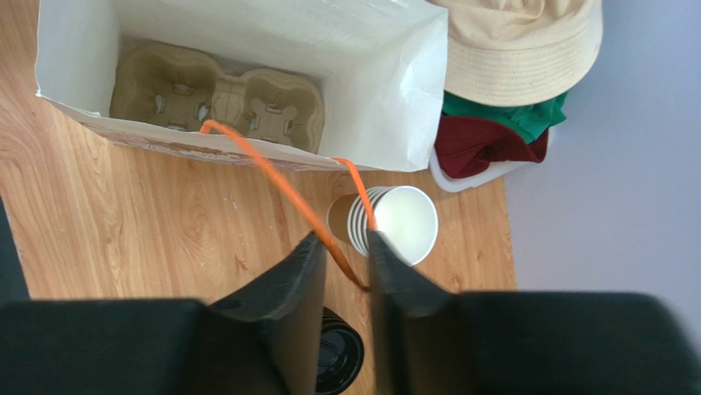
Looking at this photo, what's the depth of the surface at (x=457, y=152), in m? 0.450 m
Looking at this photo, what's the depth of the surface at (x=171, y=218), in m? 0.406 m
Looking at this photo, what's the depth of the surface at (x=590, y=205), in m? 0.541 m
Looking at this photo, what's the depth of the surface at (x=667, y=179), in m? 0.453 m
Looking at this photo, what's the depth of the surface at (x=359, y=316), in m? 0.526 m
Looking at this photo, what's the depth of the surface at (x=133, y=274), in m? 0.390 m
